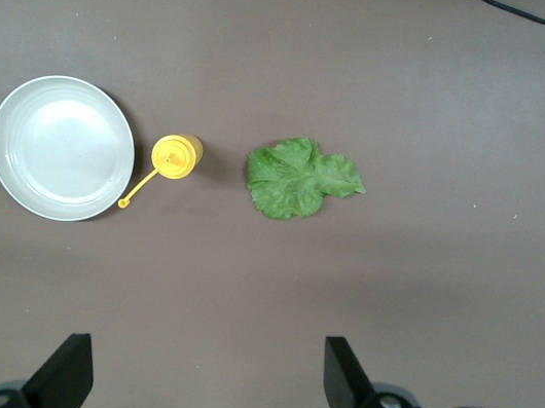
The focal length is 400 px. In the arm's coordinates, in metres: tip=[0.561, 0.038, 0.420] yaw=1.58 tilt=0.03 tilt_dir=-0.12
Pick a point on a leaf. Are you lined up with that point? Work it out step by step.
Leaf: at (291, 176)
Going straight down, the gripper lands at: (228, 200)
Error right in the picture ≈ 0.089 m
Error up in the picture ≈ 0.035 m
Picture right, in the arm's axes = (cos(yaw), sin(yaw)) = (cos(1.58), sin(1.58)) = (-0.009, 1.000)
Picture up, in the arm's axes = (-sin(yaw), cos(yaw)) = (-1.000, -0.009)
Move = error right × picture right + error up × picture up = 0.089 × (-0.009, 1.000) + 0.035 × (-1.000, -0.009) = (-0.036, 0.089) m
New position = tip + move = (0.561, 0.038) + (-0.036, 0.089) = (0.525, 0.127) m
Distance to move = √((-0.036)² + 0.089²) = 0.096 m
Lined up (within 0.02 m)? 0.096 ≥ 0.02, so no
